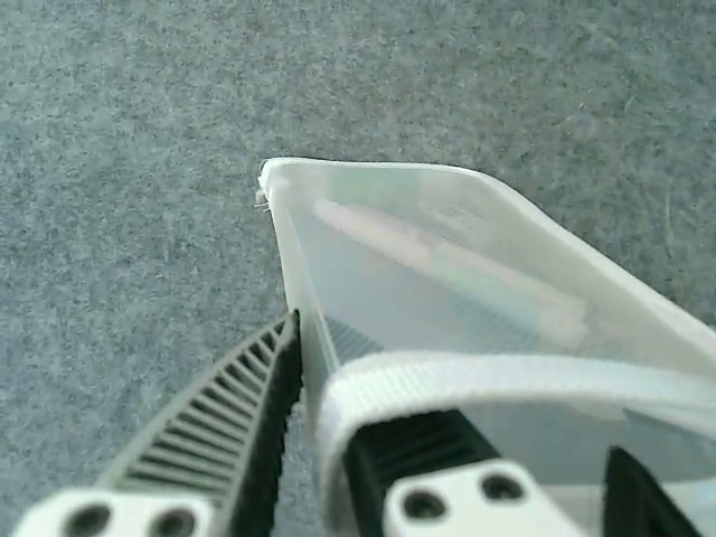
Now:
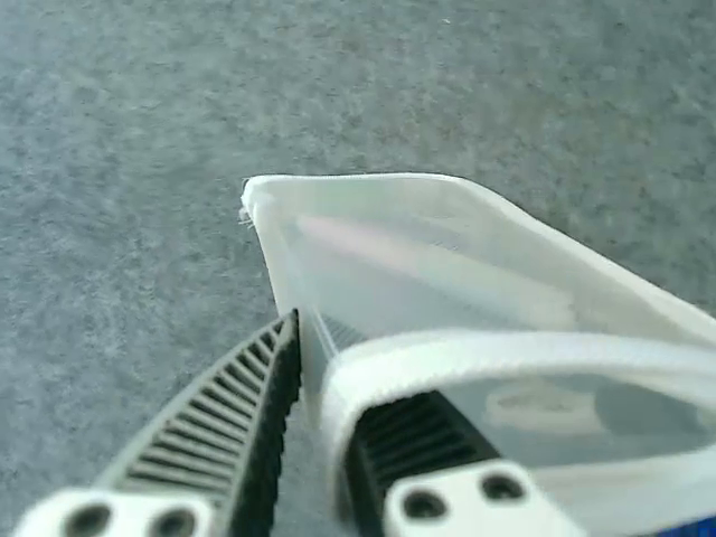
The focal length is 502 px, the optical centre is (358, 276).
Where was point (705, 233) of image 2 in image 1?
[635, 168]
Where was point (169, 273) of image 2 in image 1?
[108, 284]
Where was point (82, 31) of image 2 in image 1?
out of view
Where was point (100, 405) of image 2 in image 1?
[58, 425]
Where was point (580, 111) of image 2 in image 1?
[499, 63]
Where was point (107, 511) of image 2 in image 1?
on the gripper
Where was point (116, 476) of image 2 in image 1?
on the gripper
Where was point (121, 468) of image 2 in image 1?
on the gripper
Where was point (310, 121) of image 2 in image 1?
[230, 110]
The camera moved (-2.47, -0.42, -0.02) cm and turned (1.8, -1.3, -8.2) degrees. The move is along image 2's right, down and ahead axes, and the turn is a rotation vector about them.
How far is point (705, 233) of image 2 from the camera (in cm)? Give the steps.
Match in image 1: (635, 168)
Lens distortion: small
With the camera's turn undone = (635, 168) rotated by (-1.8, 1.3, 8.2) degrees = (660, 225)
Disparity in x = 660 − 705 = -45 px
Pixels from centre = 660 − 358 = 302 px
Depth = (focal length × move right − pixels from centre × move ahead) / disparity = (502 × (-2.47) − 302 × (-0.02)) / (-45) = (-1239.94 − (-6.04)) / (-45) = -1233.9 / (-45) = 27.4 cm
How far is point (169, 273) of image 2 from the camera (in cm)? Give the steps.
Match in image 1: (108, 284)
Lens distortion: small
With the camera's turn undone = (108, 284) rotated by (-1.8, 1.3, 8.2) degrees = (122, 265)
Disparity in x = 122 − 169 = -47 px
Pixels from centre = 122 − 358 = -236 px
Depth = (focal length × move right − pixels from centre × move ahead) / disparity = (502 × (-2.47) − (-236) × (-0.02)) / (-47) = (-1239.94 − 4.72) / (-47) = -1244.66 / (-47) = 26.5 cm
